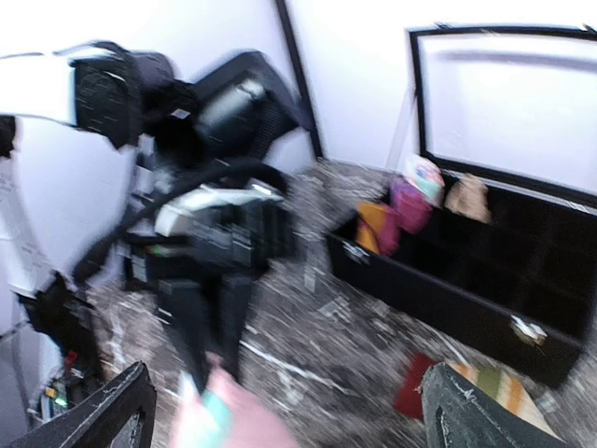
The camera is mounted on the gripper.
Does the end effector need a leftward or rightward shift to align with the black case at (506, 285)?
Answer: From what I can see, right.
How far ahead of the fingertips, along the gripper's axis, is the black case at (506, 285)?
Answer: It's 18.6 cm.
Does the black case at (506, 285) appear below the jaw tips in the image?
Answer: No.
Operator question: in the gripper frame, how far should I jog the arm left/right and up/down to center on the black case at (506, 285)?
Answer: It's 25.1 cm to the right and 10.9 cm down.
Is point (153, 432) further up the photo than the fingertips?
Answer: No.
